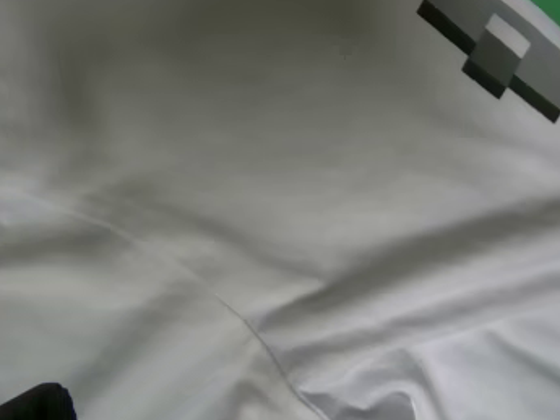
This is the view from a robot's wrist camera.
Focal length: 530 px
[request] From where the fingers are now, what move reaches the creased T-shirt located at <315, 187>? Give all three directions.
[reply] Approximately 0.2 centimeters to the left, 0.1 centimeters up and 10.3 centimeters forward.
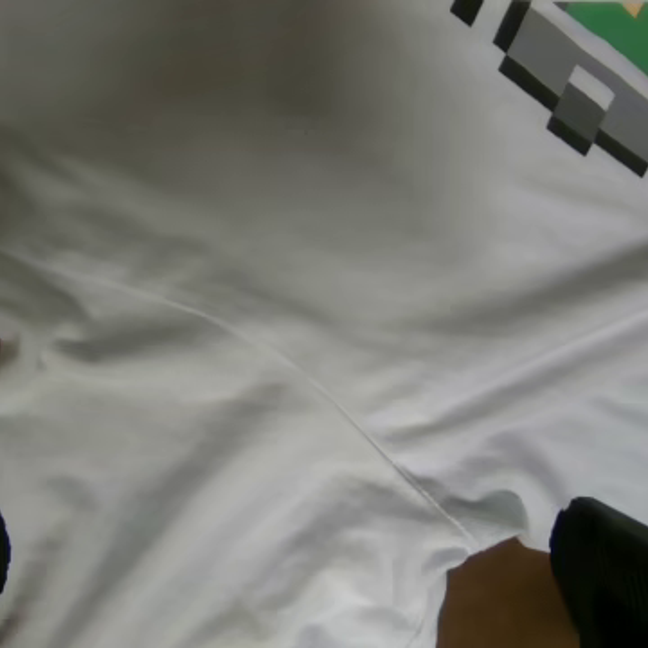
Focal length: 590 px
[request] From where the fingers are now, what move reaches the creased T-shirt located at <395, 258>? Give all three directions.
[reply] Approximately 3.8 centimeters to the right, 0.7 centimeters up and 11.3 centimeters forward.
